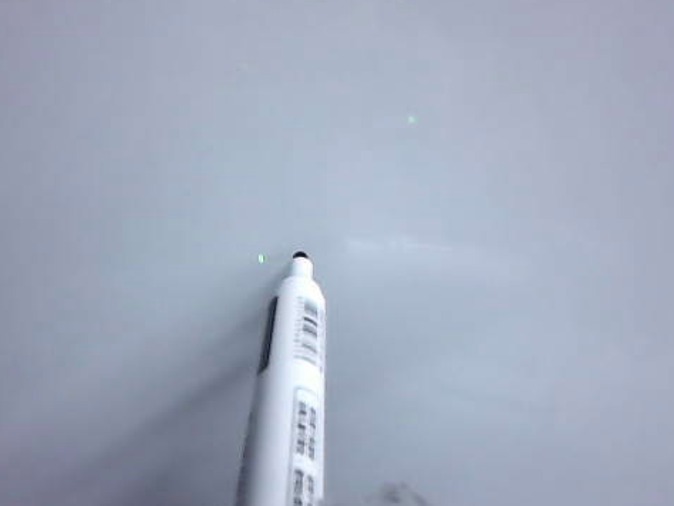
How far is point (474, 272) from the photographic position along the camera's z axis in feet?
0.57

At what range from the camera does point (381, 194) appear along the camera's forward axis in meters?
0.18

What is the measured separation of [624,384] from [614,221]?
0.138ft

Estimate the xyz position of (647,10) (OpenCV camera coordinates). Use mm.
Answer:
(70, -54, 148)

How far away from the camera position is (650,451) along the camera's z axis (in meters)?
0.17

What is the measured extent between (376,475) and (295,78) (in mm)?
121

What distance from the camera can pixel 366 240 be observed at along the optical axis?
0.18 meters

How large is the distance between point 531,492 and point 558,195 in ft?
0.28

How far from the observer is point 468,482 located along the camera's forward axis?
0.618ft

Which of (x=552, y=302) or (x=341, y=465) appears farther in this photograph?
(x=341, y=465)

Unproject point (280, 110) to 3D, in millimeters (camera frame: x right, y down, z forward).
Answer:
(-16, -41, 186)

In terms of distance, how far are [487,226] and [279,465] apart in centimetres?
9.1

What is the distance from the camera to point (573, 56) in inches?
6.12

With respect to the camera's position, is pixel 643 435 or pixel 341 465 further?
pixel 341 465

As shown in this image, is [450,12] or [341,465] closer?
[450,12]

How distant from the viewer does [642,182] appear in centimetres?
15.5

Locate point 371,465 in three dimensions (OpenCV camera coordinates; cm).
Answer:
(1.1, 6.6, 19.9)

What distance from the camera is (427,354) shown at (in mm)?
185

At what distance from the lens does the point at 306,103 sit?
18.3 centimetres

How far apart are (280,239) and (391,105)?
0.167ft

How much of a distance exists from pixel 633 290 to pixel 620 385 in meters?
0.03
